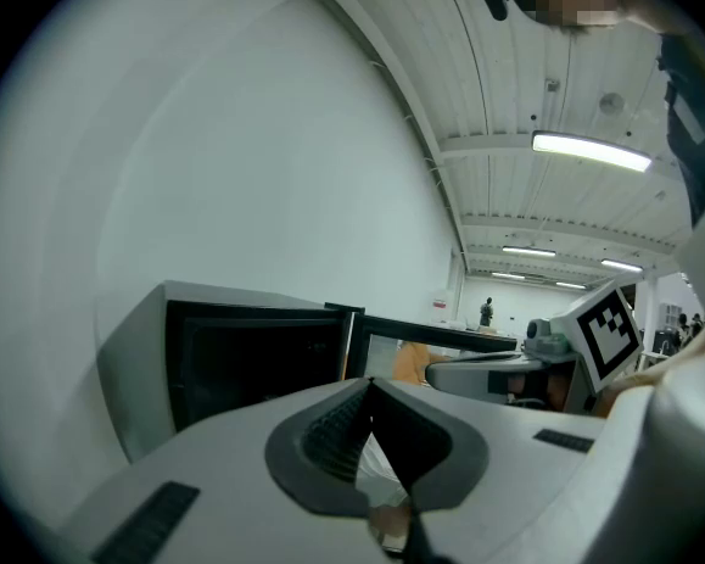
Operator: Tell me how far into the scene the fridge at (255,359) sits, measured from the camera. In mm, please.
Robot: 535 mm.
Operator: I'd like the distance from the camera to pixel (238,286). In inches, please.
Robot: 21.8 in.
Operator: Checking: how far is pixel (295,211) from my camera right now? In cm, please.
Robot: 69.2 cm.
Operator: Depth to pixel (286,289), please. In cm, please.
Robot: 70.9 cm.
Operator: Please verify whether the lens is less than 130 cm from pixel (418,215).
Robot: No.
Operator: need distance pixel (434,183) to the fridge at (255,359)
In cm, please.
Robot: 260.8 cm.
